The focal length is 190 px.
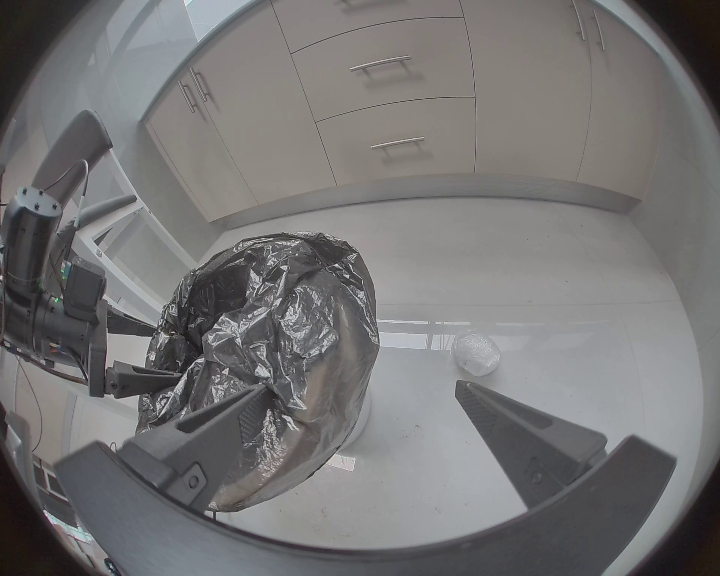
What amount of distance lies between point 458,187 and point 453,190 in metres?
0.021

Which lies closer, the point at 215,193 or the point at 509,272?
the point at 509,272

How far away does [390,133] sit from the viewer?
1.504ft

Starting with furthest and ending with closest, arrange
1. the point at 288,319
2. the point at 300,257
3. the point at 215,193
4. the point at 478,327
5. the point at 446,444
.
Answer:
the point at 215,193 → the point at 478,327 → the point at 446,444 → the point at 300,257 → the point at 288,319

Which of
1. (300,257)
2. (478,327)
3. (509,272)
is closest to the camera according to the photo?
(300,257)

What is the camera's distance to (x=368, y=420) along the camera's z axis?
28.1 centimetres

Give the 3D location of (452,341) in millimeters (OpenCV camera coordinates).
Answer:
(170, 98, 327)

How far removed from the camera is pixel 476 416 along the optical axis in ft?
0.229

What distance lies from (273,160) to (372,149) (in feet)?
1.142

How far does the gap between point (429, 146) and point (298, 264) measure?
57.2cm

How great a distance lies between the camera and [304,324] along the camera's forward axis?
0.316 ft

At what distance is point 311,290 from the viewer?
0.111m

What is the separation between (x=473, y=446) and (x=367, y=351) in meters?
0.273

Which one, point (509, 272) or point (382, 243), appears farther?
point (382, 243)

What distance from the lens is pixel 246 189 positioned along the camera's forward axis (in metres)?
0.687

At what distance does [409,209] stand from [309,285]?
616 millimetres

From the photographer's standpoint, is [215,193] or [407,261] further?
[215,193]

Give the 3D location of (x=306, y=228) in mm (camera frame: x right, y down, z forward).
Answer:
(-205, -231, 723)

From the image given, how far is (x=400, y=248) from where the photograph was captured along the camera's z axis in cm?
51.6

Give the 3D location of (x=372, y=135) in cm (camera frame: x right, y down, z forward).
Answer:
(3.7, -44.0, 47.4)

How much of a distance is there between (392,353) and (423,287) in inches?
6.38

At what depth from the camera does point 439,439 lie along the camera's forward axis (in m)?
0.234

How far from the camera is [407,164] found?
52.5 centimetres
